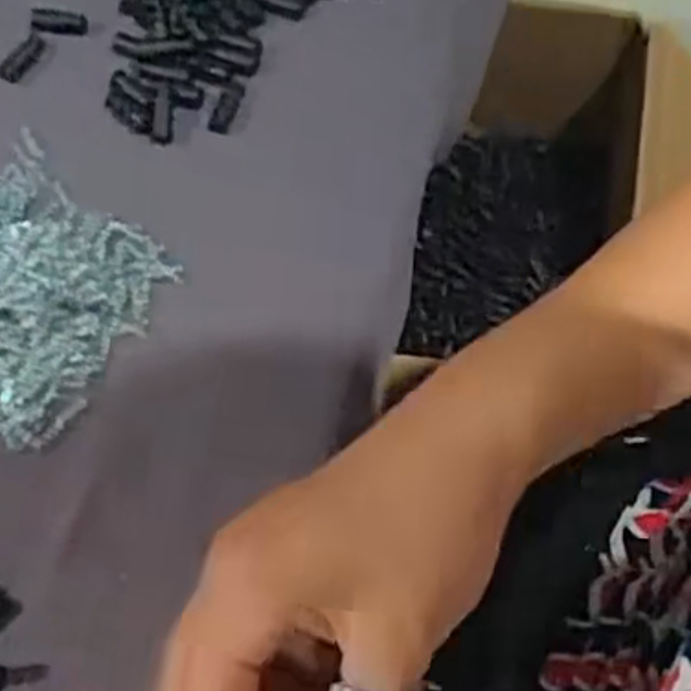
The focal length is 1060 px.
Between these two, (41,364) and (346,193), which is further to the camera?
(346,193)

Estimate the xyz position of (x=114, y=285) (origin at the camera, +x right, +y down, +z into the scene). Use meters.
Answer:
(-0.091, -0.023, 0.435)

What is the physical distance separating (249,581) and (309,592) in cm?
1.7

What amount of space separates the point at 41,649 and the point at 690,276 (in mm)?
254

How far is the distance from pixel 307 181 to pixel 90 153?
0.10m

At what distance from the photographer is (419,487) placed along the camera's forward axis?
29.3cm

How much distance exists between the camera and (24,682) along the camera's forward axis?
36.5 centimetres

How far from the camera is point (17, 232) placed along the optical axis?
0.44m

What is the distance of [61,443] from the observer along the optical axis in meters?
0.41

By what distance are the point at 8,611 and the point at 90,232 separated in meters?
0.16

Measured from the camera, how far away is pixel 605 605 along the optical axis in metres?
0.43

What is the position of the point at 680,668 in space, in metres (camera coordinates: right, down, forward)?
(0.108, 0.104, 0.331)

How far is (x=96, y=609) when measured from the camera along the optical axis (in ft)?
1.25

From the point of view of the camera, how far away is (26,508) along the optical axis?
1.297 feet

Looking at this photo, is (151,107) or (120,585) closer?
(120,585)

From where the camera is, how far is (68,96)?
488mm

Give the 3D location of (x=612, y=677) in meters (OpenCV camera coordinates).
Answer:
(0.102, 0.126, 0.393)

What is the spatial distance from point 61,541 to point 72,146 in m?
0.18

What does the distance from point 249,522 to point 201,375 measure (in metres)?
0.14

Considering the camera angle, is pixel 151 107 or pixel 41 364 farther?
pixel 151 107

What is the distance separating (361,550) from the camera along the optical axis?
288mm
